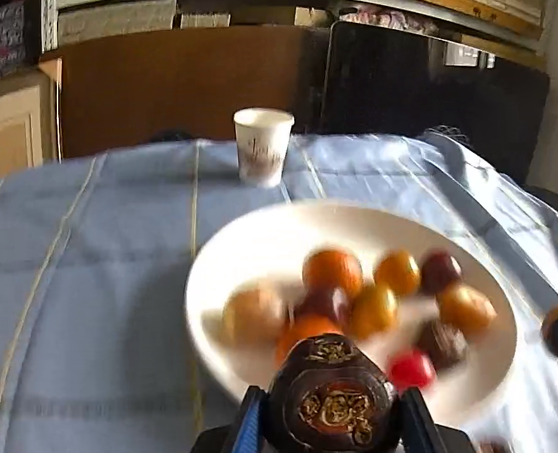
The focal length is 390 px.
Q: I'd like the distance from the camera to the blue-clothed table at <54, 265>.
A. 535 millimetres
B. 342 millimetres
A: B
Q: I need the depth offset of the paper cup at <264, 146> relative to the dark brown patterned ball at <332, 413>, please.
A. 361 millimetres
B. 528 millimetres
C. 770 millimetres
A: A
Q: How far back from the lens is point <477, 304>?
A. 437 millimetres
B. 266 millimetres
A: B
